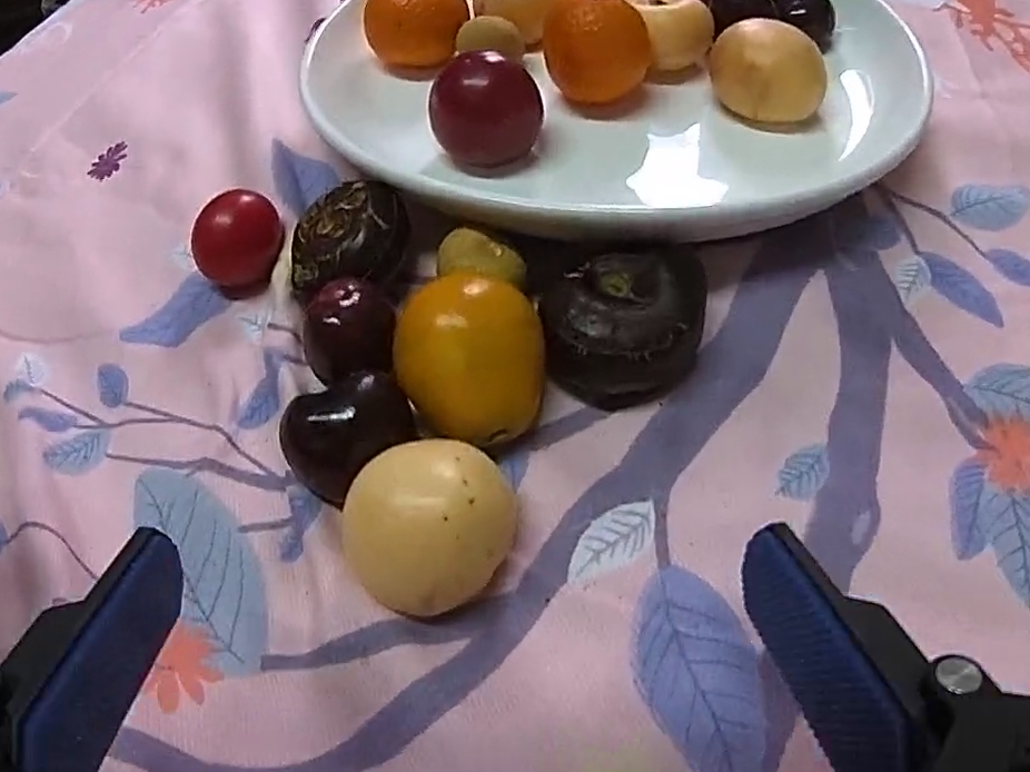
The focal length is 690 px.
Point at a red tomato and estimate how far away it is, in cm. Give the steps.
Pixel: (237, 237)
Edges: (216, 287), (256, 191)
Apparent size = √((256 - 216)² + (287 - 191)²) = 104 px
Real size ≈ 3.5 cm
Distance = focal length · real size / apparent size = 690 · 3.5 / 104 = 23.2 cm
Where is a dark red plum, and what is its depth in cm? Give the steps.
Pixel: (484, 108)
Edges: (430, 114), (542, 105)
Apparent size = √((542 - 430)² + (114 - 105)²) = 112 px
Real size ≈ 3.8 cm
Distance = focal length · real size / apparent size = 690 · 3.8 / 112 = 23.4 cm
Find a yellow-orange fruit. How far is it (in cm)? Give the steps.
Pixel: (468, 355)
Edges: (393, 358), (545, 358)
Apparent size = 545 - 393 = 152 px
Real size ≈ 3.7 cm
Distance = focal length · real size / apparent size = 690 · 3.7 / 152 = 16.8 cm
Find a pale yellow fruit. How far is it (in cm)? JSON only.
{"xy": [429, 526], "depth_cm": 13.3}
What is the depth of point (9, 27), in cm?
132.5
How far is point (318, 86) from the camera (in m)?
0.249
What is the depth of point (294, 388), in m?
0.193
